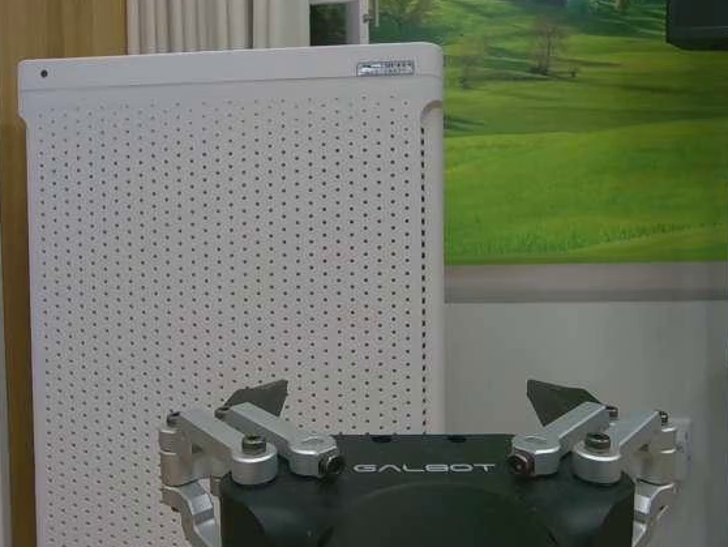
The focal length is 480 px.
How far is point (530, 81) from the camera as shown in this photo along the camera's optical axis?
0.898m

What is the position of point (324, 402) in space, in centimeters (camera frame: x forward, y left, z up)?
(52.3, 4.4, -14.1)

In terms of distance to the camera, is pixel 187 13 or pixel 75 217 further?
pixel 187 13

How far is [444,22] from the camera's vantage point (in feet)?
2.969

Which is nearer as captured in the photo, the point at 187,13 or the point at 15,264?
the point at 15,264

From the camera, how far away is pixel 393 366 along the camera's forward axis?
51.7cm

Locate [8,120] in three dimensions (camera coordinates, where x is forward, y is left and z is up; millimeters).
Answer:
(577, 436, 187)

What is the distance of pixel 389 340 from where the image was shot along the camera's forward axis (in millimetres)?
516

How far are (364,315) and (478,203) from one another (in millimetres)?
501

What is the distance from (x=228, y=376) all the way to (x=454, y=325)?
1.752ft

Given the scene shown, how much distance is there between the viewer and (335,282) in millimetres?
517

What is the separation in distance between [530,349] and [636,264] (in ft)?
0.850

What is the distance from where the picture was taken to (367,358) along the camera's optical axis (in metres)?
0.520

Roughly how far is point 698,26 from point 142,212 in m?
0.809

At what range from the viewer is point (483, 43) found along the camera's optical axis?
901mm

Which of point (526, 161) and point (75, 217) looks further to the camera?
point (526, 161)

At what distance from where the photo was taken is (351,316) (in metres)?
0.517

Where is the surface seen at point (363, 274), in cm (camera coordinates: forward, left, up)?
(51.6, 0.1, -0.1)

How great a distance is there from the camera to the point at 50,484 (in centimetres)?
54.5

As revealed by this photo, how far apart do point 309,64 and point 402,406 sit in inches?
15.20

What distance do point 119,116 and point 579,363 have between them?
878 mm
